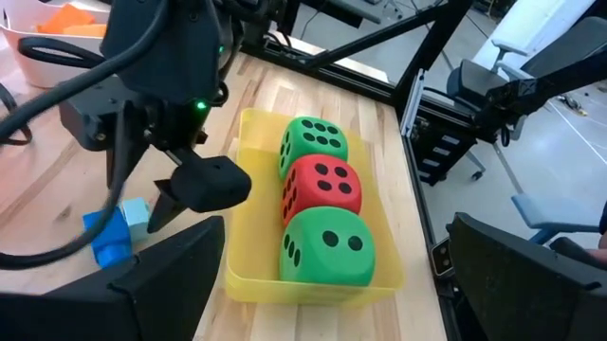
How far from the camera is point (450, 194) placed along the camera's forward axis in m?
2.112

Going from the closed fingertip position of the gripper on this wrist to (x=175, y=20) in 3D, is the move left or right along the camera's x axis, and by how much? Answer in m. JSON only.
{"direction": "left", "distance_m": 0.081}

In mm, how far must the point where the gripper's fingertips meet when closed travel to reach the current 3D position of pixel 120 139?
172

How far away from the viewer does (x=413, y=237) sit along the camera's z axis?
46.1 centimetres

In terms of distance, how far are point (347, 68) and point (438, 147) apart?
12.22 inches

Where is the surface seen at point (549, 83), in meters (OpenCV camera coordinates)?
(0.522, -0.193, 0.652)

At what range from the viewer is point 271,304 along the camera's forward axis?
0.324m

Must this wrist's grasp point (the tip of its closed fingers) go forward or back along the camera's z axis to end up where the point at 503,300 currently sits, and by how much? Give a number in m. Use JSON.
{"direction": "back", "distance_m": 0.031}

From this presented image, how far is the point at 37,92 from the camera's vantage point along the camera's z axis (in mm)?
414

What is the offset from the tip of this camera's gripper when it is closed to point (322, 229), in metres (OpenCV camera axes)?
(0.006, 0.036, 0.193)

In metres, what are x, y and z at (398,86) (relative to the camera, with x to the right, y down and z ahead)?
(0.215, -0.202, 0.712)

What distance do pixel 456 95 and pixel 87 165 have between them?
6.705ft

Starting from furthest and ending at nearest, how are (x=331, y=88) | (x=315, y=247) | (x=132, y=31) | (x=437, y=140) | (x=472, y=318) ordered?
(x=437, y=140)
(x=331, y=88)
(x=472, y=318)
(x=315, y=247)
(x=132, y=31)

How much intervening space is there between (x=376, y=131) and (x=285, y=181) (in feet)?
0.993

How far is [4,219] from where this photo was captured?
0.294m

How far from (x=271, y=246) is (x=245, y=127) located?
18.2 cm

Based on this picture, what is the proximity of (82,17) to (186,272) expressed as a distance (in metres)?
0.548

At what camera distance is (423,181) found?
88.3 cm

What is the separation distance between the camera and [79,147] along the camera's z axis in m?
0.376

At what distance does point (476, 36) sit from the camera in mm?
4261

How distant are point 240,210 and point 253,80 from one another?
0.323 m

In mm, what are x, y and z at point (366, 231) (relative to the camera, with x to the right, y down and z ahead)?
(63, 61, 323)

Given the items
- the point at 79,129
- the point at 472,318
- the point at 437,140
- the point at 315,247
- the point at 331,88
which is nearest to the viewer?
the point at 79,129

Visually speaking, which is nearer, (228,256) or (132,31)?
(132,31)

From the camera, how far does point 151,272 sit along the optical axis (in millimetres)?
66

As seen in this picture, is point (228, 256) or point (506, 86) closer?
point (228, 256)

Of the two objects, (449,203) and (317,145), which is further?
(449,203)
